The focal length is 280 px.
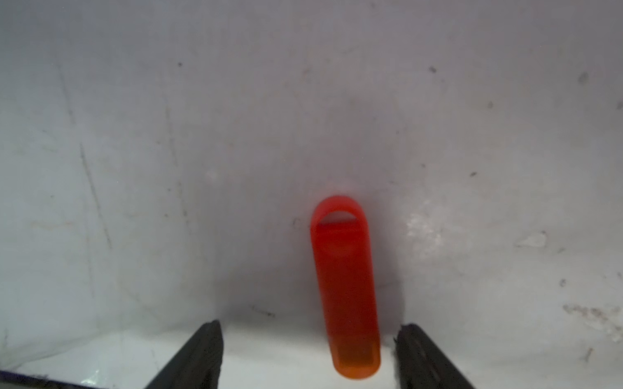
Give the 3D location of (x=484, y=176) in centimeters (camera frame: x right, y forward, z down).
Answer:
(5.0, 8.0, -0.5)

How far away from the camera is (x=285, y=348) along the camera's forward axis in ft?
0.353

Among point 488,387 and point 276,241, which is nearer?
point 276,241

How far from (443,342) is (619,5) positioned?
0.346ft

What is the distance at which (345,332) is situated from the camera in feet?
0.309

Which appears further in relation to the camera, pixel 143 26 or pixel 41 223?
pixel 41 223

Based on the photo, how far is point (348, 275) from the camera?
0.086 metres

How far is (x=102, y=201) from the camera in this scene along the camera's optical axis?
0.086m

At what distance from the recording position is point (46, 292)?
0.327ft

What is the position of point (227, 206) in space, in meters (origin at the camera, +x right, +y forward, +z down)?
(-0.026, 0.086, 0.003)

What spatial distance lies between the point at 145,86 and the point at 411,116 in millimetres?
71

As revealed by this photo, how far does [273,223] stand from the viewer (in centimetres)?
8.8

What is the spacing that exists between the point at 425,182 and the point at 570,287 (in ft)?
0.212

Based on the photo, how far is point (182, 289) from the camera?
0.098m

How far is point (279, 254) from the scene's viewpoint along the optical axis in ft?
0.302

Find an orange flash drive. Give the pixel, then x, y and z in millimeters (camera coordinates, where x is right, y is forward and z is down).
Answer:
(346, 289), at (11, 88, 28)

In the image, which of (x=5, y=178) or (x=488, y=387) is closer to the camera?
(x=5, y=178)

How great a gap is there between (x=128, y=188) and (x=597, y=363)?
17.7 cm
